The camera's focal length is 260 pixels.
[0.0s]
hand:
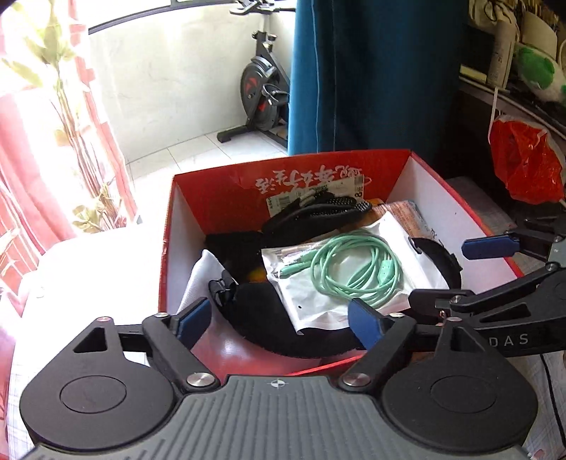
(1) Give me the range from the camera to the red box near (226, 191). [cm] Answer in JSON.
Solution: {"result_cm": 29.8}
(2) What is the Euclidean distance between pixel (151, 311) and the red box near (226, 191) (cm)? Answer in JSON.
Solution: {"result_cm": 17.7}
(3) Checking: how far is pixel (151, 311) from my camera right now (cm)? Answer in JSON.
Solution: {"result_cm": 29.7}
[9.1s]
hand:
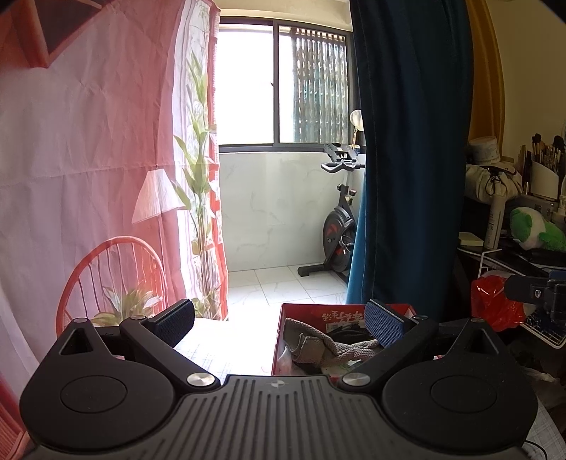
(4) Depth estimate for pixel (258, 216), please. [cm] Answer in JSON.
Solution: {"result_cm": 219.6}
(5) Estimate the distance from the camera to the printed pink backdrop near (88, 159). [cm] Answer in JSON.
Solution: {"result_cm": 38.1}
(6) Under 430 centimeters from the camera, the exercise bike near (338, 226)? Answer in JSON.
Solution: {"result": true}
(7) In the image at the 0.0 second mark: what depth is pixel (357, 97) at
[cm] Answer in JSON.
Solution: {"result_cm": 36.1}
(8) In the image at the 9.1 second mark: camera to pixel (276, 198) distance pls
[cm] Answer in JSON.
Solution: {"result_cm": 218.7}
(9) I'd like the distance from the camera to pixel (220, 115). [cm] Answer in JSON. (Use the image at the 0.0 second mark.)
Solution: {"result_cm": 180.1}
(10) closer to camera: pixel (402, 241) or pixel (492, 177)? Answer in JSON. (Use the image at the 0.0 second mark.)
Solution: {"result": "pixel (402, 241)"}
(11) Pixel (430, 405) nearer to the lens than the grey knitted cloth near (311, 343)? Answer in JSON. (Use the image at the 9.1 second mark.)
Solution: {"result": true}
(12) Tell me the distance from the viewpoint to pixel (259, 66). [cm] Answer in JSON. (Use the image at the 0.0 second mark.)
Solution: {"result_cm": 132.5}
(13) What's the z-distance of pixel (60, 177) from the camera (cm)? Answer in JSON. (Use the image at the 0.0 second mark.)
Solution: {"result_cm": 44.3}
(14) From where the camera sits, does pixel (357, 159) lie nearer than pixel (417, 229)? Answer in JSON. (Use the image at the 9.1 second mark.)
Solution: {"result": false}
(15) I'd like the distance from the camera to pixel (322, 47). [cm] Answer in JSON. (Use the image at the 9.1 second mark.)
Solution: {"result_cm": 201.9}
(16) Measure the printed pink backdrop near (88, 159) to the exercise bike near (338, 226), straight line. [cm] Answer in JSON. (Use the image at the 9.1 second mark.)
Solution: {"result_cm": 175.0}
